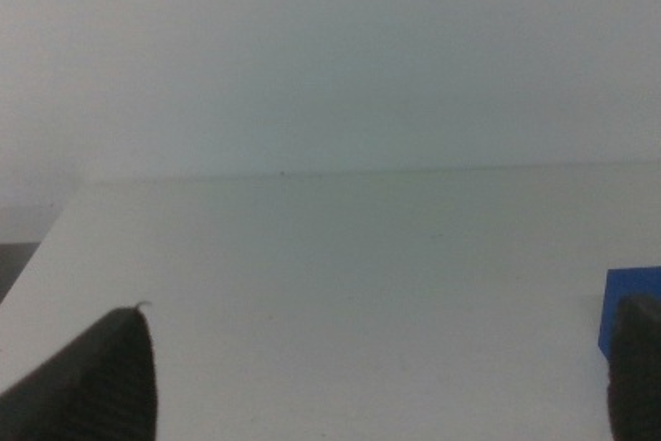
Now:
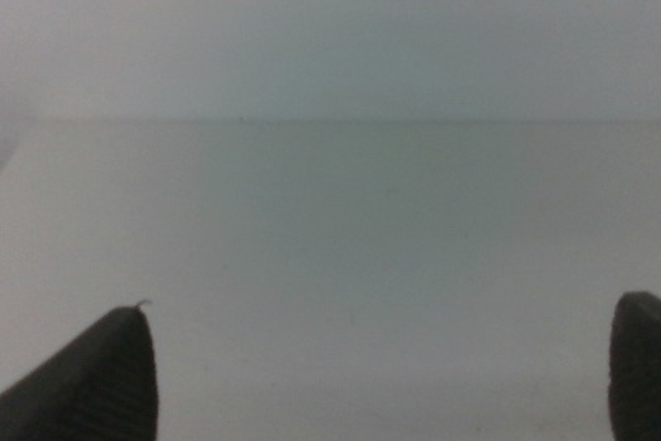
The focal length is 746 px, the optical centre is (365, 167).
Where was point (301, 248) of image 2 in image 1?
[348, 296]
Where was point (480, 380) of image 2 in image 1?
[543, 427]
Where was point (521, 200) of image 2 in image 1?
[574, 240]
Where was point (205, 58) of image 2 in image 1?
[246, 113]
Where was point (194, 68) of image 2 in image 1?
[235, 123]
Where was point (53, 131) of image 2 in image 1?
[99, 192]
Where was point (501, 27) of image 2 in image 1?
[542, 67]
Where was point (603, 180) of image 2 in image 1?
[660, 217]
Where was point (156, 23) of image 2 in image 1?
[197, 81]
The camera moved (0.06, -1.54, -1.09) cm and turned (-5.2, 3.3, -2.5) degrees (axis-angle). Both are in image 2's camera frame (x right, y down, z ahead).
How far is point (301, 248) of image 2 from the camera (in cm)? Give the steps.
Same point in image 1: (348, 296)
Lens distortion: small
With the camera's turn undone = (348, 296) rotated by (5.2, -3.3, 2.5) degrees = (301, 226)
Disparity in y = 226 - 248 = -22 px
Pixels from centre = 226 - 167 = 59 px
Depth = (focal length * move down - pixels from centre * move ahead) / disparity = (746 * (-1.54) - 59 * (-1.09)) / (-22) = (-1148.84 - (-64.31)) / (-22) = -1084.53 / (-22) = 49.3 cm
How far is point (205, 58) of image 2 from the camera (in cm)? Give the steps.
Same point in image 1: (246, 113)
Lens distortion: small
With the camera's turn undone = (246, 113) rotated by (5.2, -3.3, 2.5) degrees = (204, 37)
Disparity in y = 37 - 58 = -21 px
Pixels from centre = 37 - 167 = -130 px
Depth = (focal length * move down - pixels from centre * move ahead) / disparity = (746 * (-1.54) - (-130) * (-1.09)) / (-21) = (-1148.84 - 141.7) / (-21) = -1290.54 / (-21) = 61.5 cm
